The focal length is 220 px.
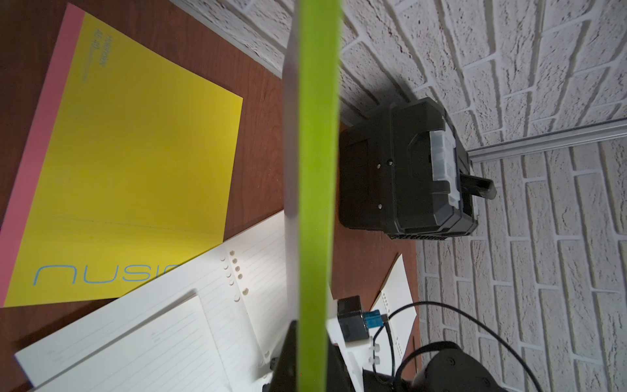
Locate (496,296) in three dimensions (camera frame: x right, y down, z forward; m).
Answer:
(0.540, 0.256, 0.629)

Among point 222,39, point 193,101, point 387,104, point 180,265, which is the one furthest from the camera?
point 387,104

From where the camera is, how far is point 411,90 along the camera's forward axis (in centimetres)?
42.3

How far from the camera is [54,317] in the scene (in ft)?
0.51

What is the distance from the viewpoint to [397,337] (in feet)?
1.86

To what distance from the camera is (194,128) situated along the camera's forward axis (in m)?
0.24

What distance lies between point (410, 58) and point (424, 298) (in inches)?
27.73

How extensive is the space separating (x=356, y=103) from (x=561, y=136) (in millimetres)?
557

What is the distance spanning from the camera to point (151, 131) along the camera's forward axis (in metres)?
0.21

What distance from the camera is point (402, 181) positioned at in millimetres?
341

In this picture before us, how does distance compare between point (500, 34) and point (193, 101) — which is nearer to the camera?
point (193, 101)

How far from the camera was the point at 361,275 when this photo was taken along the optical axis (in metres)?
0.47

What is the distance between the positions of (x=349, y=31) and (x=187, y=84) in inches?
8.70

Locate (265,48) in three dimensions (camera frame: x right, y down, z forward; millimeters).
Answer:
(-63, -209, 322)

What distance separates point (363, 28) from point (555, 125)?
23.03 inches

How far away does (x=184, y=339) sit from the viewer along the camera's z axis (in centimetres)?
21.3

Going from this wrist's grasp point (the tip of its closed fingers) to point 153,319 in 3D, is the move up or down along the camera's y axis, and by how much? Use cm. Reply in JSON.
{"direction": "down", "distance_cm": 4.9}

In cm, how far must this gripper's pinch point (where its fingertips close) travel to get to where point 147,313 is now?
17.9

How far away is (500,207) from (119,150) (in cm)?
86.0

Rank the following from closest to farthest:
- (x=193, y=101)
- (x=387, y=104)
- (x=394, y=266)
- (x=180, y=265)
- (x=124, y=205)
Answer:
(x=124, y=205) < (x=180, y=265) < (x=193, y=101) < (x=387, y=104) < (x=394, y=266)

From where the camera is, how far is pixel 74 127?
0.17 metres

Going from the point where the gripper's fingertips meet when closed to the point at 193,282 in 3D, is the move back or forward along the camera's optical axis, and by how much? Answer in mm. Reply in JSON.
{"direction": "forward", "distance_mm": 128}

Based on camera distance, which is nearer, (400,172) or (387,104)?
(400,172)

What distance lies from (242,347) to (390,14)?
0.42 metres

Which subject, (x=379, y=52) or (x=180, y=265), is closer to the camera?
(x=180, y=265)

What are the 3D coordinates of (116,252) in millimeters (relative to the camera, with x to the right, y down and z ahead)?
(-160, 40, 181)

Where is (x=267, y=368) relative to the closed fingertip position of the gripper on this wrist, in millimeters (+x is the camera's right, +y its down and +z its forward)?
(-52, 148, 183)
